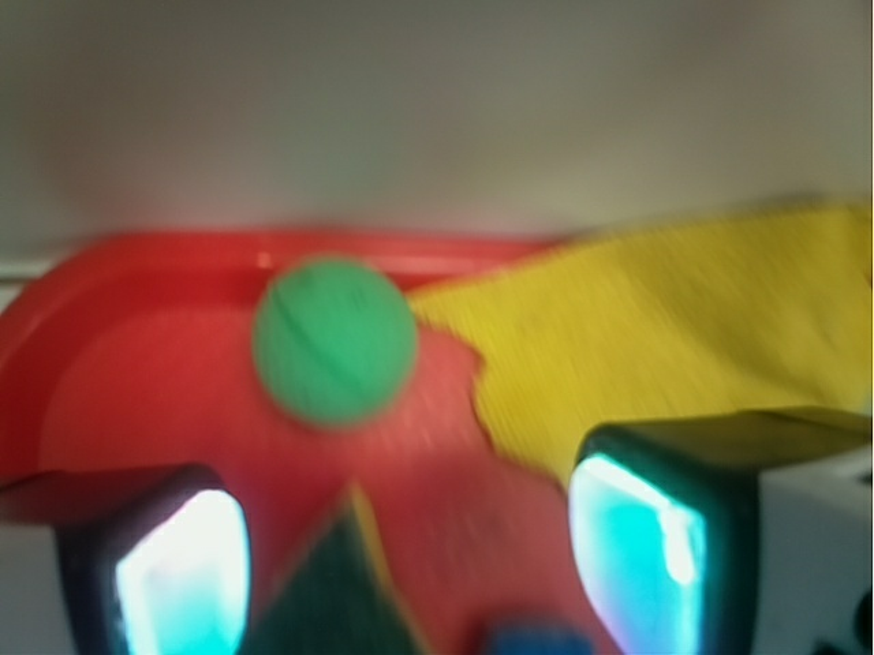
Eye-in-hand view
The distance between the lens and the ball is 4 in.
